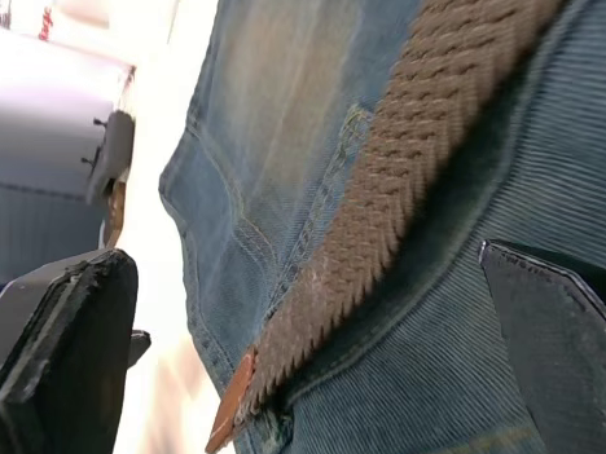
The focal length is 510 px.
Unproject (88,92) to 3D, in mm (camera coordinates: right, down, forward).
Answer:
(-373, -233, 863)

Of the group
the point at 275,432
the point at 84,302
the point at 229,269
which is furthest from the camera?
the point at 229,269

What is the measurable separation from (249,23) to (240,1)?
29mm

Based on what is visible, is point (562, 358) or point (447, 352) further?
point (447, 352)

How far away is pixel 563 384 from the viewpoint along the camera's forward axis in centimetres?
7.6

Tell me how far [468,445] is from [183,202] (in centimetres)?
30.8

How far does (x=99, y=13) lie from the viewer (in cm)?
69.5

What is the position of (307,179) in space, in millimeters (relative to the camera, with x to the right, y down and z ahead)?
(1, -19, 205)

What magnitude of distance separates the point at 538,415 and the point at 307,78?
6.91 inches

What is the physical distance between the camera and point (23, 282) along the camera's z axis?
72mm

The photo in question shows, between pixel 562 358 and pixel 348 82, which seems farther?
pixel 348 82

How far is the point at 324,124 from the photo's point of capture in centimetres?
20.1

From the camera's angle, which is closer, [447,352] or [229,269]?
[447,352]

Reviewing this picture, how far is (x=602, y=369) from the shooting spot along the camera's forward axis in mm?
67

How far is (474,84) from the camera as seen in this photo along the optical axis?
0.344ft

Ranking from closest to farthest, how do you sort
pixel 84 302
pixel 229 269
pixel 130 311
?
pixel 84 302
pixel 130 311
pixel 229 269

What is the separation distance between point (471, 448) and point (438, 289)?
0.110ft

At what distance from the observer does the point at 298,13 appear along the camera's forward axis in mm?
246

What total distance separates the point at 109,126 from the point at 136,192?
131mm

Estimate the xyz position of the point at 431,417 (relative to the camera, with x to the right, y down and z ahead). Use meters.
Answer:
(0.029, 0.043, 0.115)

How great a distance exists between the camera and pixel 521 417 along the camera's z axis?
95 millimetres

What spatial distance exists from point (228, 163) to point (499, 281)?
22.6 centimetres

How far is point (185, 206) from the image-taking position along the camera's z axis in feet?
1.217
